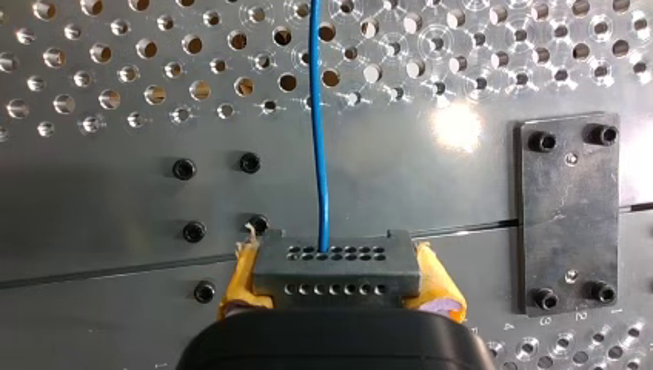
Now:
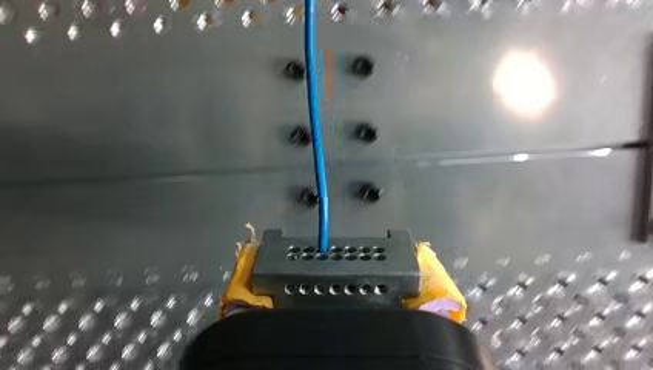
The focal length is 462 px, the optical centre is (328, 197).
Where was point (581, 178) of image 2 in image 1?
[461, 255]
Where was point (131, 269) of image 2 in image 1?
out of view
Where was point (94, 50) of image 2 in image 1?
out of view
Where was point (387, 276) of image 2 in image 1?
moved
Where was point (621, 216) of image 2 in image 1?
[501, 289]
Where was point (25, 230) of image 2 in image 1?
out of view
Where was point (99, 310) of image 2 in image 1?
out of view
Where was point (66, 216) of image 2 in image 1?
out of view
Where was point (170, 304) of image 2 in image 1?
out of view
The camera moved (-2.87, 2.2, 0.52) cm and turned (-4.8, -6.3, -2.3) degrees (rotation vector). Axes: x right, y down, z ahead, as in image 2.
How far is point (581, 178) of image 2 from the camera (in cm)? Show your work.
Same point in image 1: (461, 255)
Lens distortion: small
Corrected for the turn = (461, 255) rotated by (4.8, 6.3, 2.3) degrees = (515, 224)
Disparity in x = 515 - 581 = -66 px
Pixels from centre = 515 - 328 = 187 px
Depth = (focal length · move right - pixels from centre · move ahead) / disparity = (462 · (-2.87) - 187 · 0.52) / (-66) = (-1325.94 - 97.24) / (-66) = -1423.18 / (-66) = 21.6 cm
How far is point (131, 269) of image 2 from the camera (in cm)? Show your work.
Same point in image 1: out of view, so can't triangulate
Depth ≈ 24.2 cm
